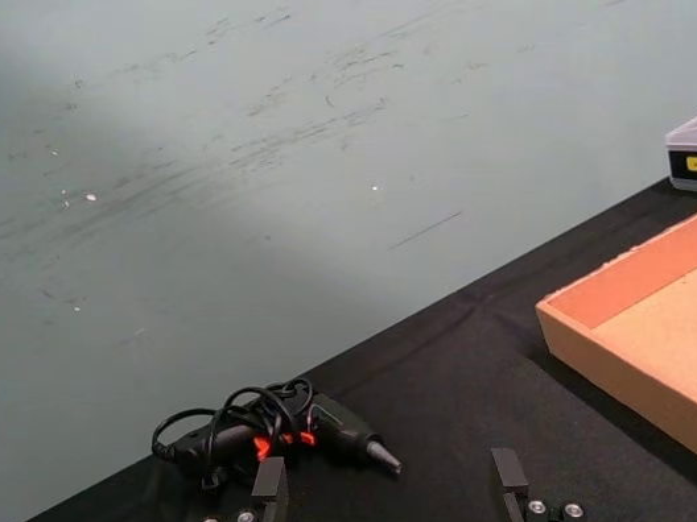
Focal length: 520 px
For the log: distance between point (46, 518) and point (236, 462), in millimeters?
170 mm
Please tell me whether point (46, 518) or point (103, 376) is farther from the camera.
point (103, 376)
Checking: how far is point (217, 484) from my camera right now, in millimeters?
319 mm
